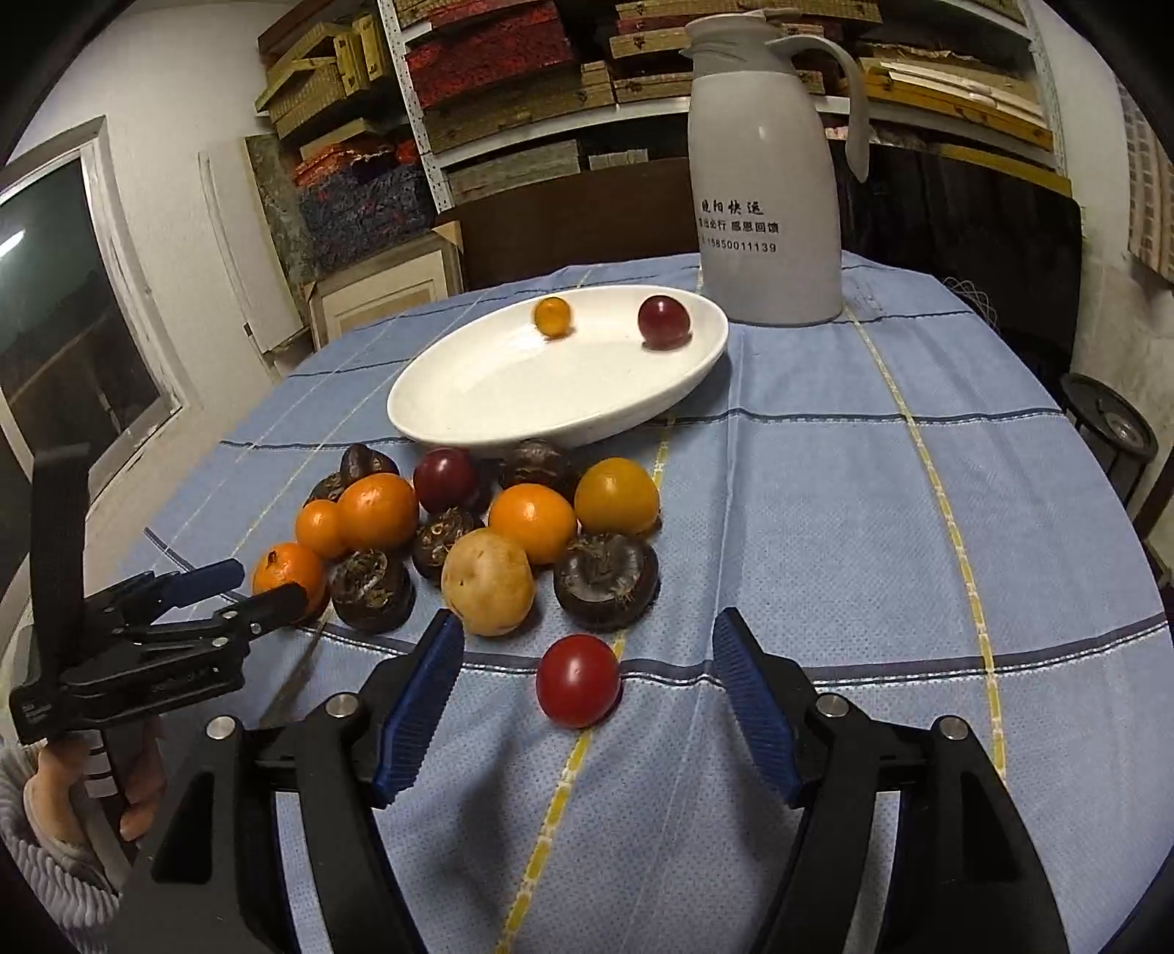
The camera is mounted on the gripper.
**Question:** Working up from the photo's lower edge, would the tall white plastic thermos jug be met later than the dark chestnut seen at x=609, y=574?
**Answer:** yes

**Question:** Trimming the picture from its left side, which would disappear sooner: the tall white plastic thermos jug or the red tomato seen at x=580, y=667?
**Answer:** the red tomato

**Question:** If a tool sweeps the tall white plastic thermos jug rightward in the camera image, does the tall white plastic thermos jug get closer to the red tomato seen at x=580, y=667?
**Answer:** no

